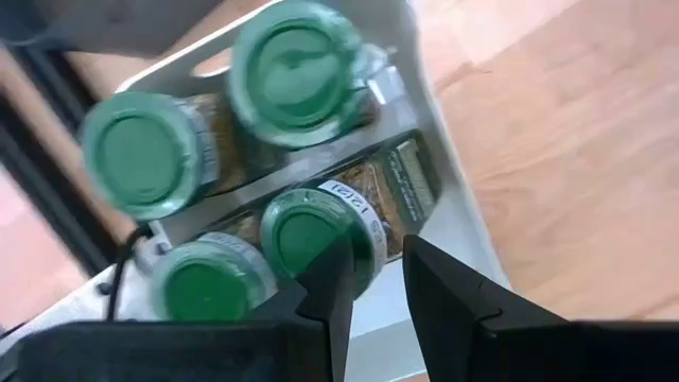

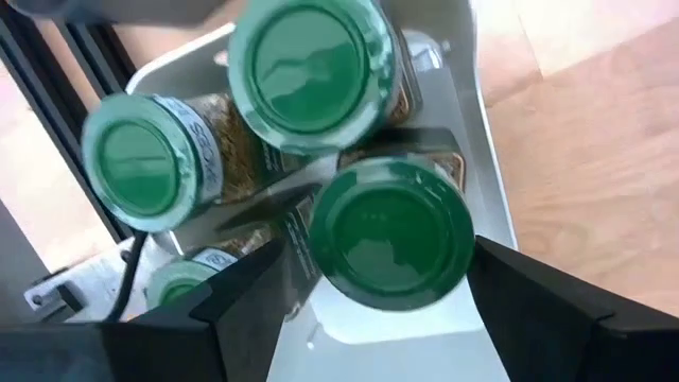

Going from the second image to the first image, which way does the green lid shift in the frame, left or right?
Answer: left
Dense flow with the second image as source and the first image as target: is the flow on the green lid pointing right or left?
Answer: left
